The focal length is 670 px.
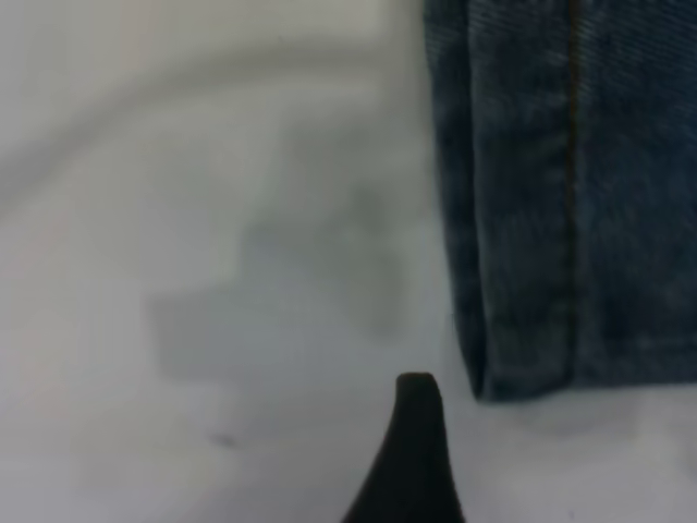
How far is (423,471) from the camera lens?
0.09 m

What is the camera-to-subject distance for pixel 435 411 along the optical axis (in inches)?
4.39
